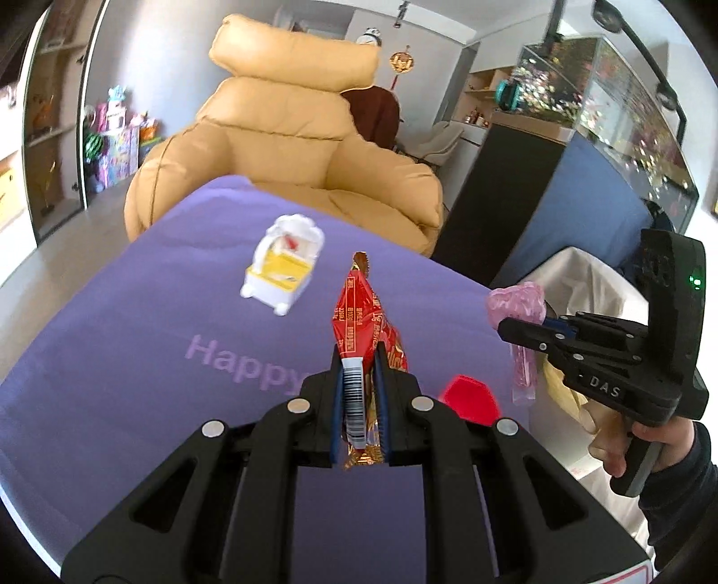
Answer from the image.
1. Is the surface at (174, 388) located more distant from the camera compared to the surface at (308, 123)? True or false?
False.
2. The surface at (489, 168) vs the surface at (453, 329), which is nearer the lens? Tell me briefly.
The nearer one is the surface at (453, 329).
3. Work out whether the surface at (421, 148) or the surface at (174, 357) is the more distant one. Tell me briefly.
It would be the surface at (421, 148).
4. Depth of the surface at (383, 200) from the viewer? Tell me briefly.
About 0.687 meters from the camera.
